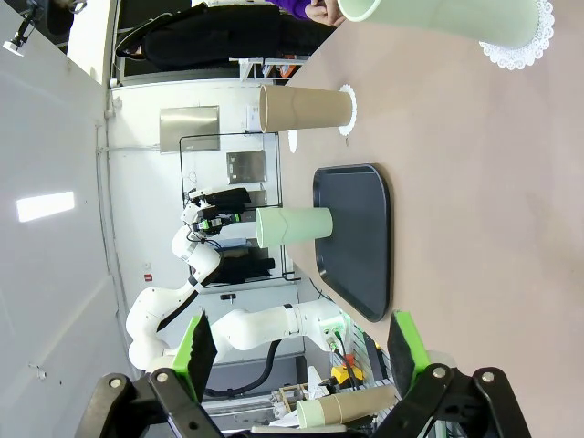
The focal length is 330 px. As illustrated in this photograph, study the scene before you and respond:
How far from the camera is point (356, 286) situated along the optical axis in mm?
614

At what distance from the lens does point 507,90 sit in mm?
238

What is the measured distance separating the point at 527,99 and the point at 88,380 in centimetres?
360.7

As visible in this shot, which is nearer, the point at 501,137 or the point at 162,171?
the point at 501,137

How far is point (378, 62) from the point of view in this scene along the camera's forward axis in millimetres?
453

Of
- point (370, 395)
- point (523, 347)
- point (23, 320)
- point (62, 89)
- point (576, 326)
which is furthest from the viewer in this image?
point (62, 89)

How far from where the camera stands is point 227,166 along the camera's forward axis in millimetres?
4191

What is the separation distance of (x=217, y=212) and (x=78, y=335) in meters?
2.649

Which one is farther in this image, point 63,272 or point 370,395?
point 63,272

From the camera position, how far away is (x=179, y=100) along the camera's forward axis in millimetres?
3956

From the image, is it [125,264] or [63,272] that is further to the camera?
[125,264]

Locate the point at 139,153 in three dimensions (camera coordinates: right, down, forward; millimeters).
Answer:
(-2039, -959, 3893)

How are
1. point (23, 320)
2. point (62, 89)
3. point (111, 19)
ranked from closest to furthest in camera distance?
1. point (23, 320)
2. point (62, 89)
3. point (111, 19)

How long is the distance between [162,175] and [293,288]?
2.288m

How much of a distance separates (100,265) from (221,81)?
2801 mm

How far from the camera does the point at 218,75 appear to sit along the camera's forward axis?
13.338 ft

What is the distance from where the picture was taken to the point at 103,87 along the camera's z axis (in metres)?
3.535

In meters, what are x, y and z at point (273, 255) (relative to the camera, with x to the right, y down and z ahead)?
(-0.304, 0.369, 4.315)

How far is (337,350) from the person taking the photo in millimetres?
1010

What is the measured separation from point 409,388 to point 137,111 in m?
4.583

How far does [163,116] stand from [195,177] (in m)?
0.934

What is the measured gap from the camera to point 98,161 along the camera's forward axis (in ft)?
11.513

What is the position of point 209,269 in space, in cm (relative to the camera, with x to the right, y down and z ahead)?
(-29.1, 14.0, 107.4)
